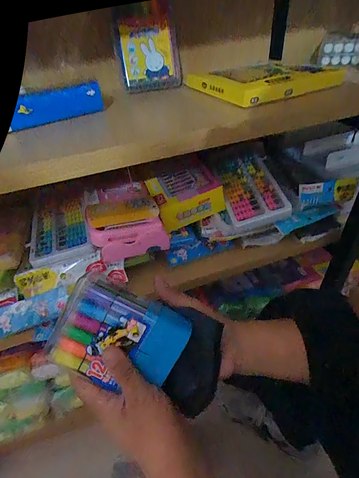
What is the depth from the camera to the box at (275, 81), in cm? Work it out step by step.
Opposite edges: (200, 92), (345, 69)
Actual span across the view ≈ 23.4 cm
Span in pixels = √((345 − 200)² + (92 − 69)²) = 147 px
Focal length ≈ 270 px
Depth = focal length × actual span / span in pixels = 270 × 23.4 / 147 = 43.0 cm
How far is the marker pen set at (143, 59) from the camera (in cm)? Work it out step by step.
Opposite edges: (146, 18), (146, 91)
Actual span across the view ≈ 11.8 cm
Span in pixels = 91 − 18 = 73 px
Depth = focal length × actual span / span in pixels = 270 × 11.8 / 73 = 43.6 cm
